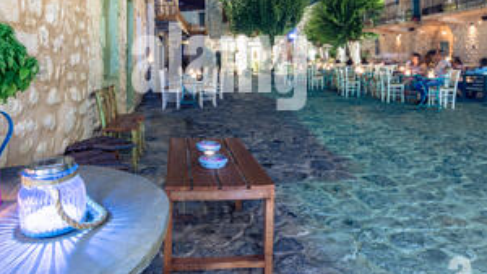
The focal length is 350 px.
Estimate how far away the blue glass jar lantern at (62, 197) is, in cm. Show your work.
Endpoints: (16, 213), (108, 213)
Real size ≈ 23.5 cm
Apparent size = 108 − 16 = 92 px
Depth = focal length × real size ÷ apparent size = 350 × 23.5 ÷ 92 = 89.4 cm
